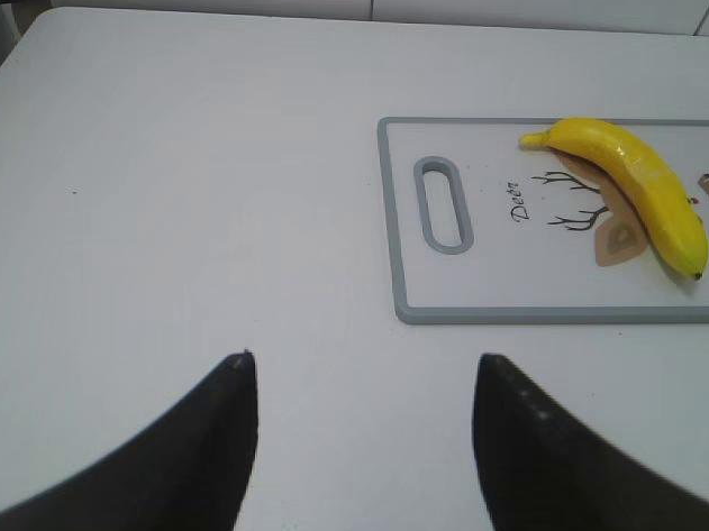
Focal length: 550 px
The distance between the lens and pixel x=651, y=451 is 343 millimetres.
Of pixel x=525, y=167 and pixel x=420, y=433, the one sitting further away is pixel x=525, y=167.
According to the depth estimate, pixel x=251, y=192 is 462 millimetres from the camera.
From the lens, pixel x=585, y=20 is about 653 millimetres away.
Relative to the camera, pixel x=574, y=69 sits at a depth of 599 millimetres.
